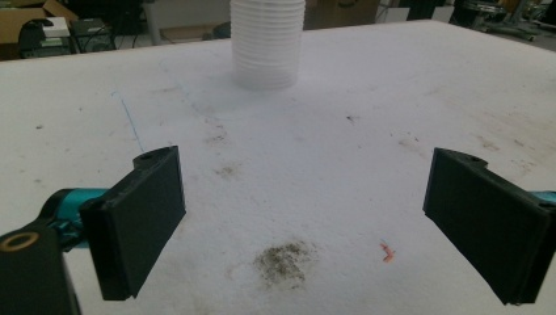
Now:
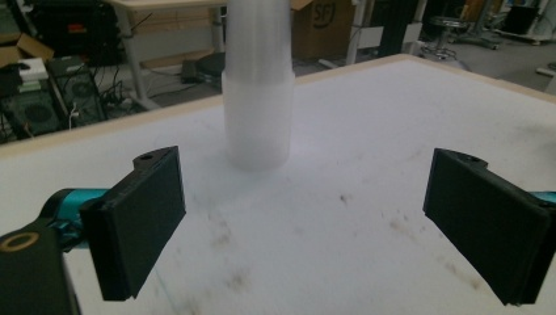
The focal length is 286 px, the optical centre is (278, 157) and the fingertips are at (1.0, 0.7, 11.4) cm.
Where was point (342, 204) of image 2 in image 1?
[349, 122]
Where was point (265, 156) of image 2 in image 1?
[271, 80]
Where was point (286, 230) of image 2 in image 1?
[286, 137]
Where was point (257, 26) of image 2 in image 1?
out of view
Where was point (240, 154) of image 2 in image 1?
[245, 76]
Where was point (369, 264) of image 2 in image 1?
[371, 171]
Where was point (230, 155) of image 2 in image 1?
[235, 77]
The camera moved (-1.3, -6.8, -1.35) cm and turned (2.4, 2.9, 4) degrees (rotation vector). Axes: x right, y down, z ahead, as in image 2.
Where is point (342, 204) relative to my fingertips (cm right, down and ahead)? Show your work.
Match in image 1: (349, 122)
Lens distortion: small
With the camera's turn undone = (349, 122) rotated by (-2.4, -2.9, -4) degrees = (331, 130)
Disparity in y = 130 - 204 = -74 px
Pixels from centre = 130 - 157 = -27 px
Depth = (focal length * move down - pixels from centre * move ahead) / disparity = (286 * (-6.8) - (-27) * (-1.35)) / (-74) = (-1944.8 - 36.45) / (-74) = -1981.25 / (-74) = 26.8 cm
Right of the camera = (x - centre x) * depth / focal length = (342 - 278) * 26.8 / 286 = 6.0 cm
Down from the camera = (y - centre y) * depth / focal length = (204 - 157) * 26.8 / 286 = 4.4 cm
From the fingertips = (right, down, depth) - fingertips = (6.0, 4.4, 26.8) - (1.0, 0.7, 11.4) = (5.0, 3.7, 15.4) cm
Between the fingers? no
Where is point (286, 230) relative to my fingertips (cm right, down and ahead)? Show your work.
Match in image 1: (286, 137)
Lens distortion: small
With the camera's turn undone = (286, 137) rotated by (-2.4, -2.9, -4) degrees = (271, 149)
Disparity in y = 149 - 230 = -81 px
Pixels from centre = 149 - 157 = -8 px
Depth = (focal length * move down - pixels from centre * move ahead) / disparity = (286 * (-6.8) - (-8) * (-1.35)) / (-81) = (-1944.8 - 10.8) / (-81) = -1955.6 / (-81) = 24.1 cm
Right of the camera = (x - centre x) * depth / focal length = (286 - 278) * 24.1 / 286 = 0.7 cm
Down from the camera = (y - centre y) * depth / focal length = (230 - 157) * 24.1 / 286 = 6.2 cm
From the fingertips = (right, down, depth) - fingertips = (0.7, 6.2, 24.1) - (1.0, 0.7, 11.4) = (-0.3, 5.5, 12.7) cm
Between the fingers? no
